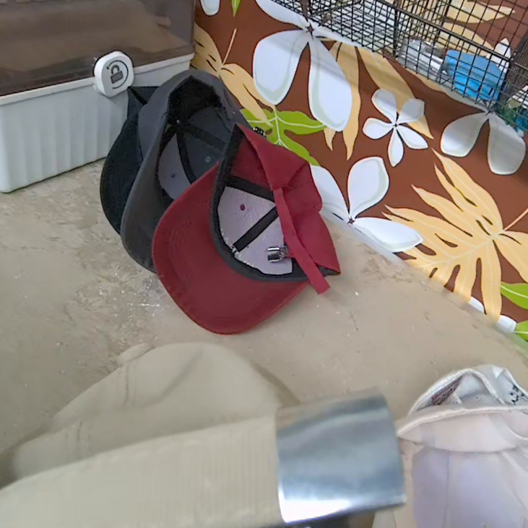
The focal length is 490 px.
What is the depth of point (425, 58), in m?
0.467
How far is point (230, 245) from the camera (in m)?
0.635
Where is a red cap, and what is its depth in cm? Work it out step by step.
Position in the image: (240, 248)
Opposite edges: (190, 317), (310, 172)
Apparent size = √((310 − 190)² + (317 − 172)²) = 188 px
Actual size ≈ 23.8 cm
Depth = focal length × actual size ÷ apparent size = 490 × 23.8 ÷ 188 = 62.0 cm
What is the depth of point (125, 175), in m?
0.567
